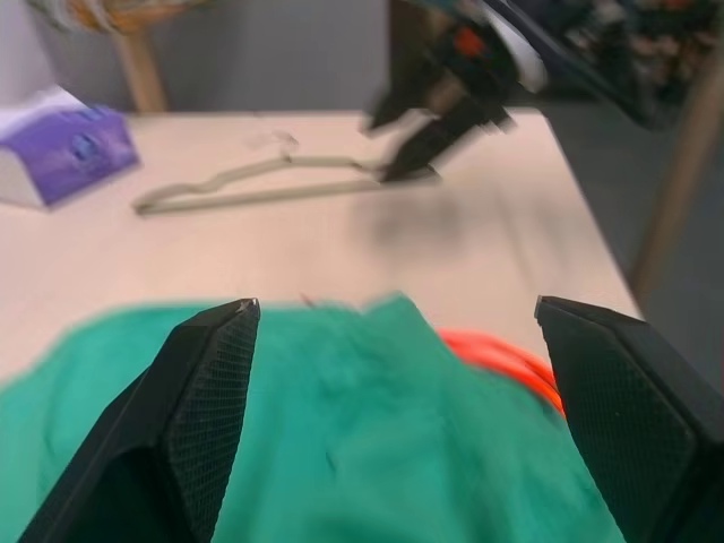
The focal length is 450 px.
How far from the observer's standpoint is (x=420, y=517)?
0.13m

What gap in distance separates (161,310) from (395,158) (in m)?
0.18

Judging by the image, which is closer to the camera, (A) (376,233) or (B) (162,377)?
(B) (162,377)

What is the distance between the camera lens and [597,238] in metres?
0.30

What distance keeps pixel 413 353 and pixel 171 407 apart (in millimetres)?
136

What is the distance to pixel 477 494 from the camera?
13.8cm

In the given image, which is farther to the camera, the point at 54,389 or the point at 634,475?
the point at 54,389

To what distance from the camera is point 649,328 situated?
76 millimetres

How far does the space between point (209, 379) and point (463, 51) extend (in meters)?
0.24

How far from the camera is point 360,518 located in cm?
13.6

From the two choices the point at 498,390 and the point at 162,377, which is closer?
the point at 162,377

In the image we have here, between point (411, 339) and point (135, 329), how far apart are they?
131mm

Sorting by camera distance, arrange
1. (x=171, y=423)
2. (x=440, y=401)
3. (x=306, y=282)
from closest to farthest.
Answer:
(x=171, y=423) → (x=440, y=401) → (x=306, y=282)

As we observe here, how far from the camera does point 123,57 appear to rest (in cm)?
65.8

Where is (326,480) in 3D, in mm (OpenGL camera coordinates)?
(-11, -69, -146)

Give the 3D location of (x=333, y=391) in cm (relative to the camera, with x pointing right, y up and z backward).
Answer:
(-1.0, -4.6, -17.5)

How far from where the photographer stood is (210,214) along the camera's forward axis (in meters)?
0.37

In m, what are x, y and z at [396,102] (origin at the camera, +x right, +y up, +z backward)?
(0.027, 0.123, -0.315)

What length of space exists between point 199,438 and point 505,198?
329mm

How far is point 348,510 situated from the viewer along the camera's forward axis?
13.8 cm

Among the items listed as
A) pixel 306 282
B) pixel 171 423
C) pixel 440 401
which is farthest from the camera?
pixel 306 282

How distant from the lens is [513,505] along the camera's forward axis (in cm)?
13.4

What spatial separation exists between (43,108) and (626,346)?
1.801ft
